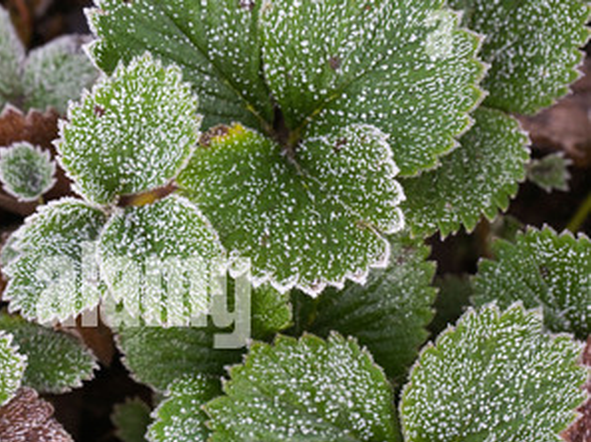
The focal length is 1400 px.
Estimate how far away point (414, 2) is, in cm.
30.7
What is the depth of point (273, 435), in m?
0.32
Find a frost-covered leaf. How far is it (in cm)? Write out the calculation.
Location: (299, 204)
Edges: (178, 182), (400, 221)
Span in pixels = √((400 − 178)² + (221 − 182)²) = 225 px
Actual span ≈ 5.0 cm
Depth = focal length × actual span / span in pixels = 1400 × 5.0 / 225 = 31.1 cm
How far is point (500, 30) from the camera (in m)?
0.34
